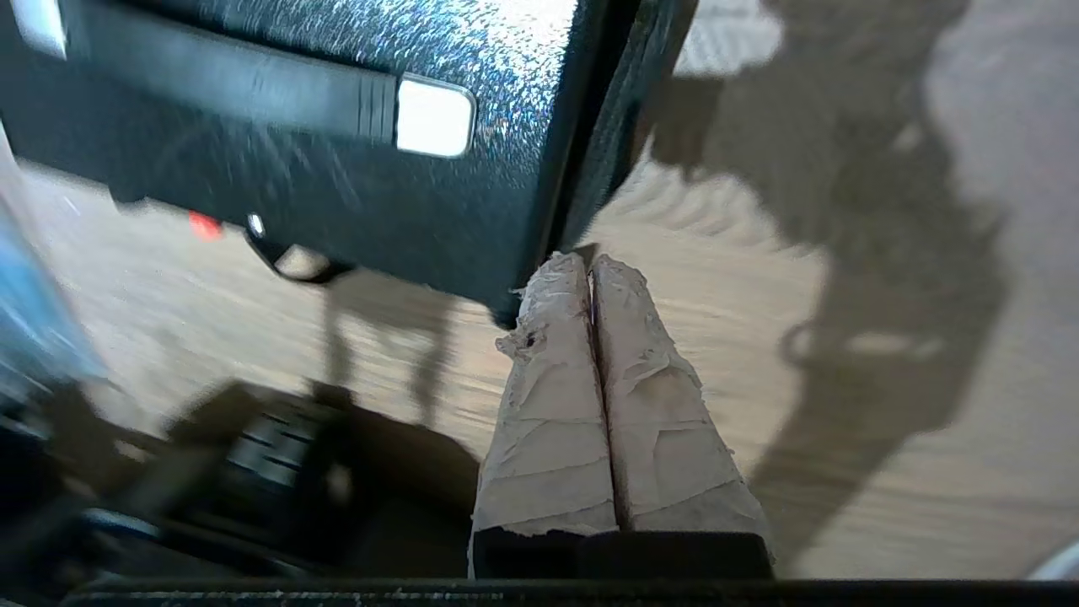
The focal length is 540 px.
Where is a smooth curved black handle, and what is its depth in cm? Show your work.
Pixel: (245, 81)
Endpoints: (64, 31), (393, 118)
Span in pixels = √((393 − 64)² + (118 − 31)²) = 340 px
Real span ≈ 13.7 cm
Depth = focal length × real span ÷ span in pixels = 540 × 13.7 ÷ 340 = 21.8 cm
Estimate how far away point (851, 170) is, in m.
0.35
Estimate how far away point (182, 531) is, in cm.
41.8
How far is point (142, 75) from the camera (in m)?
0.22
